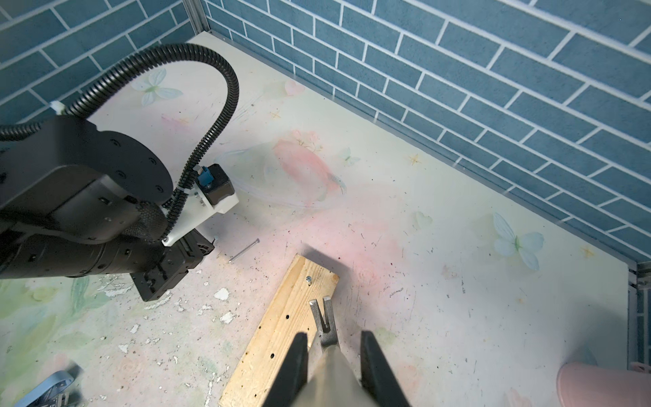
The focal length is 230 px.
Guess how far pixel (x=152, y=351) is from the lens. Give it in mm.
333
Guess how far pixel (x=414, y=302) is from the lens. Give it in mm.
395
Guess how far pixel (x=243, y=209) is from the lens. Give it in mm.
434
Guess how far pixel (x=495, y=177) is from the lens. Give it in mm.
519
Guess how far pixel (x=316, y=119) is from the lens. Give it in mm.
541
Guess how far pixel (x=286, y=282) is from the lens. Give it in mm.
351
